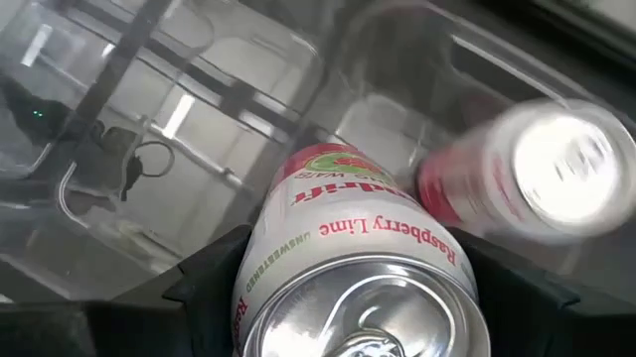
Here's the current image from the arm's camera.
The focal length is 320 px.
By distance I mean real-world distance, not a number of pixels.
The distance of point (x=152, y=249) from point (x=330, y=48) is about 9.0 in.
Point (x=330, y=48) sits 11.1 in from the camera.
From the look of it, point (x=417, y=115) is 10.8 in from the camera.
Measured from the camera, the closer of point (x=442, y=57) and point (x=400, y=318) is point (x=400, y=318).
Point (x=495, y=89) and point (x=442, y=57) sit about 2.1 in from each other.
